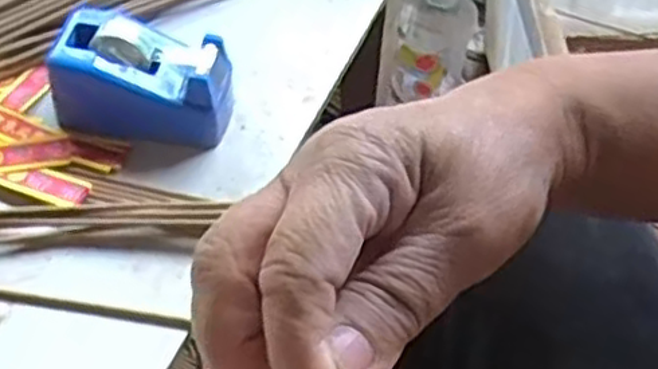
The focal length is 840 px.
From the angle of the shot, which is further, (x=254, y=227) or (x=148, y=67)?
(x=148, y=67)

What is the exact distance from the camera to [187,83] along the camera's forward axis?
460 mm

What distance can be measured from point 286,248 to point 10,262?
0.276 m

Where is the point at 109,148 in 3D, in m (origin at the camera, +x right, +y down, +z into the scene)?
(-0.127, -0.021, 0.478)

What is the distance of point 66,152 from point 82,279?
0.081 m

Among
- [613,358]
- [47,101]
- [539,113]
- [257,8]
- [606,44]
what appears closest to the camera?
[539,113]

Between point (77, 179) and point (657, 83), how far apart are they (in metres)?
0.308

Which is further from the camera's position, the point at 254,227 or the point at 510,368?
the point at 510,368

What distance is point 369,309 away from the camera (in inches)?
8.41

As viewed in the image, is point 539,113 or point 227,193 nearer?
point 539,113

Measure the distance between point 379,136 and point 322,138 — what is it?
1.5 cm

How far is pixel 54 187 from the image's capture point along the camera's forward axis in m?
0.455

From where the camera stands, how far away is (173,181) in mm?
470

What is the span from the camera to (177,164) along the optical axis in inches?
18.79

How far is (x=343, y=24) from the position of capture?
1.843 ft

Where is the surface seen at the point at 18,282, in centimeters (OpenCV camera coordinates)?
(-15.9, 5.0, 42.3)

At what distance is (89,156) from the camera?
47.1 cm

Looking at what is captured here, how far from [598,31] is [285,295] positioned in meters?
1.027

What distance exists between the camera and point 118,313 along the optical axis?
416mm

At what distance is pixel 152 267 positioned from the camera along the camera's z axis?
1.429 ft

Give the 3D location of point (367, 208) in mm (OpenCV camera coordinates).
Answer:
(10, 6, 212)

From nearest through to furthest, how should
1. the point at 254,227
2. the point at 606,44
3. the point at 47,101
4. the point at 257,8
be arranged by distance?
1. the point at 254,227
2. the point at 47,101
3. the point at 257,8
4. the point at 606,44

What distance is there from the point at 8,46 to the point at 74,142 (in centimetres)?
8.9
